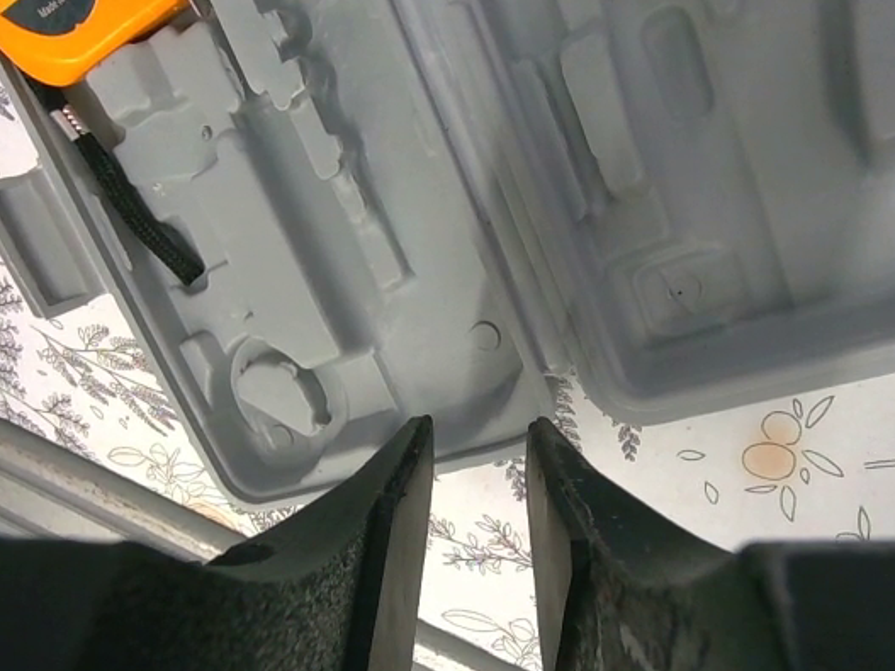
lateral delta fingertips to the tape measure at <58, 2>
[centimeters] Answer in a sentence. In the left-right direction, the tape measure at <58, 2> is displaced from the claw by 10.7 centimeters left.
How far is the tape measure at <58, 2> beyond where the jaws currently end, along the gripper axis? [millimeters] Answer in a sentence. The approach-axis offset between the TCP and the tape measure at <58, 2> is 93 millimeters.
